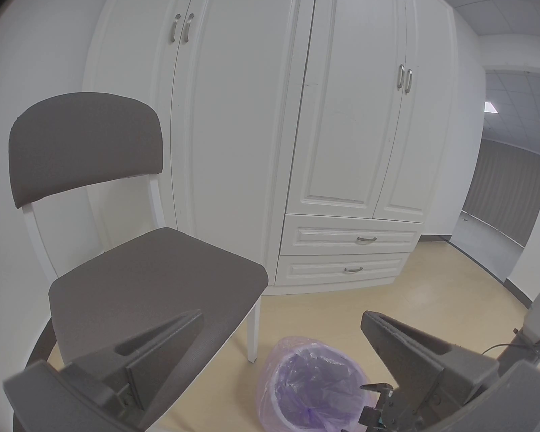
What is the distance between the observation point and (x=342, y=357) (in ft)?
1.08

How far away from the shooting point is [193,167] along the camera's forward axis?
53.6 cm

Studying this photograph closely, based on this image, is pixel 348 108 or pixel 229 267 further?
pixel 348 108

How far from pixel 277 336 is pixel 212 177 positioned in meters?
0.65

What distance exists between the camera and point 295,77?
0.46 m

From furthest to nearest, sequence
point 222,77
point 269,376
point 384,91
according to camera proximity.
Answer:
point 384,91
point 222,77
point 269,376

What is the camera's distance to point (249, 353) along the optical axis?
1.539 ft

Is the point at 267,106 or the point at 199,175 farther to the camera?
the point at 199,175

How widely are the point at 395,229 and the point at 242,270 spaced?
30.38 inches

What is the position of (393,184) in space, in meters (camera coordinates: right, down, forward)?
(0.525, -0.143, 0.641)

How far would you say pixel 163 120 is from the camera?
462 mm

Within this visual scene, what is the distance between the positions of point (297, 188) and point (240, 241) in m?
0.29

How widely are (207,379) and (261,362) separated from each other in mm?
199

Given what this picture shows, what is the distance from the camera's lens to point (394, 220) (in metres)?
0.71

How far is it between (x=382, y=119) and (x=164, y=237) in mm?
815

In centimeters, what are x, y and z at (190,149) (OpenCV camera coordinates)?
(-25.2, -21.2, 51.1)

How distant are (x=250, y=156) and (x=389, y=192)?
593mm

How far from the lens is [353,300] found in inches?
31.65

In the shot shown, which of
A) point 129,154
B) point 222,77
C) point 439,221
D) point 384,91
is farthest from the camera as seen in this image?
point 439,221

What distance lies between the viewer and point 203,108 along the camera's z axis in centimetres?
46.8

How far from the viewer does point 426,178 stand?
64.4cm

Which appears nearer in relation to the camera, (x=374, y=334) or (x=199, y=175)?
(x=374, y=334)

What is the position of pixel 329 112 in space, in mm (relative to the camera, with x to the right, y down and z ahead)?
(190, -343, 512)
